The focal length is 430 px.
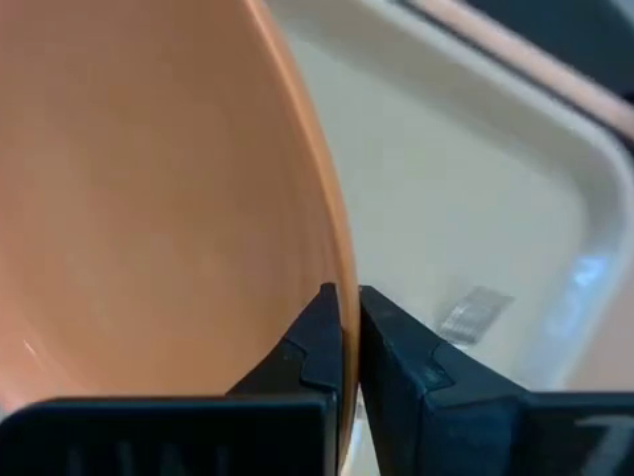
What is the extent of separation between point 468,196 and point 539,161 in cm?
5.3

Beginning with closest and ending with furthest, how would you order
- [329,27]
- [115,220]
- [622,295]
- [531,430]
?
[531,430], [115,220], [329,27], [622,295]

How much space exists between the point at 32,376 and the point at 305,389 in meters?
0.144

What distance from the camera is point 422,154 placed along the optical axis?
0.270 metres

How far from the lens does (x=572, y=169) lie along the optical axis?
0.280 m

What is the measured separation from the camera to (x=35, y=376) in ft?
0.511

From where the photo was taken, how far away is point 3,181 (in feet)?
0.479

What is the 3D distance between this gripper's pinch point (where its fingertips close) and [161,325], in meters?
0.071

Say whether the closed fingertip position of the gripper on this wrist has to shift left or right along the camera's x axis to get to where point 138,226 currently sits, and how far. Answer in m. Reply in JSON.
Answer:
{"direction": "left", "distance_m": 0.069}

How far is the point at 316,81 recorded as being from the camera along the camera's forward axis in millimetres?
251

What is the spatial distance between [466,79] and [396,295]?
0.136 metres

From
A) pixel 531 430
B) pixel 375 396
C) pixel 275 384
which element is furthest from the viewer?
pixel 375 396

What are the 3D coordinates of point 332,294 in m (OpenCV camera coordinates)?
(0.003, 0.013, 0.097)

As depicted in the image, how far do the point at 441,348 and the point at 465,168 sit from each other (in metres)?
0.224

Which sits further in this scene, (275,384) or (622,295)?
(622,295)

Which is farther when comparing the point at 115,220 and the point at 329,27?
the point at 329,27

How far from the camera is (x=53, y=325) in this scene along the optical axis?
15.5cm

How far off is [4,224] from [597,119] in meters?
0.314

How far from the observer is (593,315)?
0.288m

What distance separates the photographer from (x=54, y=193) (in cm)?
14.4

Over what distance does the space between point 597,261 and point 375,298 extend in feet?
0.848

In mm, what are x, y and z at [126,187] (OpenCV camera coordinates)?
(-61, -16, 136)

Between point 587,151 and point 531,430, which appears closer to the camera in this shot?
point 531,430

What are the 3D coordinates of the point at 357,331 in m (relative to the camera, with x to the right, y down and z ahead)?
(0.009, 0.020, 0.091)

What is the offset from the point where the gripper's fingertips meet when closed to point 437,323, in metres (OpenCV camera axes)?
(0.068, 0.037, 0.169)

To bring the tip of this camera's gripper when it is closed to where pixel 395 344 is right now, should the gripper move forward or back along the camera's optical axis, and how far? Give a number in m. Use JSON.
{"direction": "back", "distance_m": 0.035}

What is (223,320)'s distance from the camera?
13.4 cm
